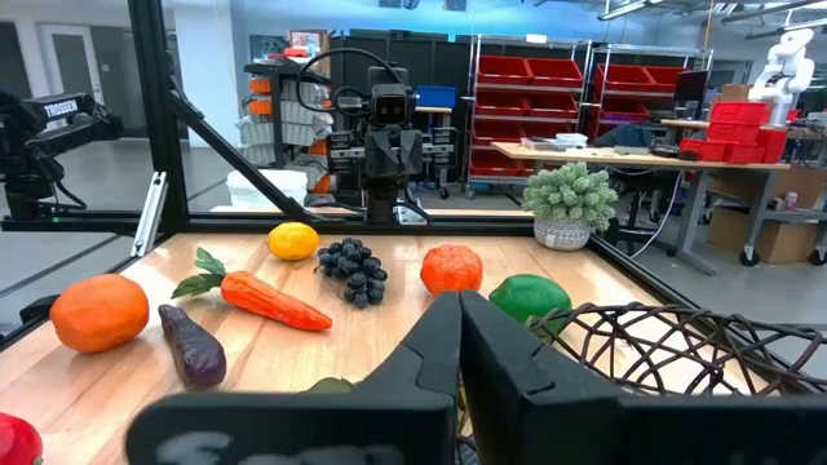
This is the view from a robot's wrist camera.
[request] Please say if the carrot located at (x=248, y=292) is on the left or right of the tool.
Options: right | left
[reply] left
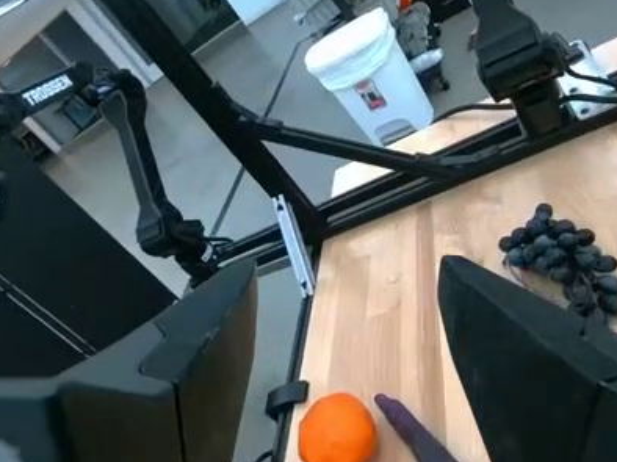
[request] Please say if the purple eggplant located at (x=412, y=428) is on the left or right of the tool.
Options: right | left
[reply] right
